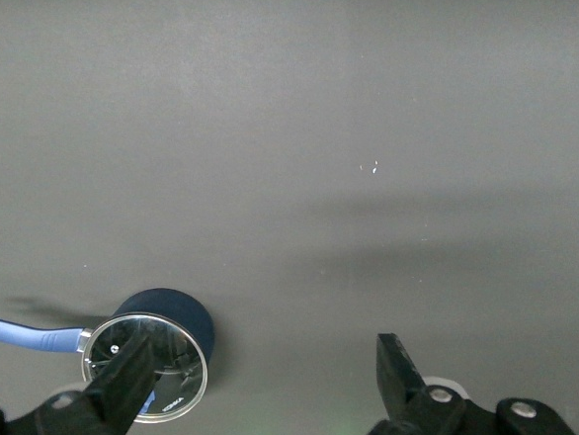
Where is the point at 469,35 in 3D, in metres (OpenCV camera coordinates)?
(0.228, -0.230, 0.477)

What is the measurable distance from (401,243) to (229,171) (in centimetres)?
26.7

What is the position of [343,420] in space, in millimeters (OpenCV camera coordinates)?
(91, 341, 641)

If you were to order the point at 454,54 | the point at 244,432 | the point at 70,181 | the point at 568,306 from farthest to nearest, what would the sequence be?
1. the point at 244,432
2. the point at 568,306
3. the point at 70,181
4. the point at 454,54

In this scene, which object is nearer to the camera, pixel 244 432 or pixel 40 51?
pixel 40 51

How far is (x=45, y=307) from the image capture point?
592mm

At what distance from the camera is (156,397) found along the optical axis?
547 mm

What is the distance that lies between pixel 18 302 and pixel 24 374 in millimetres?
130

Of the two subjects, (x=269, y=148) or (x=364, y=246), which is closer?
(x=269, y=148)

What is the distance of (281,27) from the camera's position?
47.8 centimetres

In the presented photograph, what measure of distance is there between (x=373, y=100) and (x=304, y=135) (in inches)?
4.00

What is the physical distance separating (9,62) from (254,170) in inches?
13.64

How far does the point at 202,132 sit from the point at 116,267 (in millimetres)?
242

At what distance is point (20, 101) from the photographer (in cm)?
50.8

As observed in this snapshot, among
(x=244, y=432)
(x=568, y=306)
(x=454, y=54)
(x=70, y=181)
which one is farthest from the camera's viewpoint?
(x=244, y=432)

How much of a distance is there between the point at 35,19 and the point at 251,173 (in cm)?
33.3

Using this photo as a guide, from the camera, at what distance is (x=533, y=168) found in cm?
52.2

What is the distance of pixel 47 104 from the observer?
508 millimetres

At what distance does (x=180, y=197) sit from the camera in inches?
21.28

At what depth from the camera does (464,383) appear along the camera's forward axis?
24.31 inches

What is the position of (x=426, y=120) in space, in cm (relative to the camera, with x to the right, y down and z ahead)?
(18.2, -13.0, 50.7)

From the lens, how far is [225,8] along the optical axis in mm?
473

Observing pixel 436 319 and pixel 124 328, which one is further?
pixel 436 319
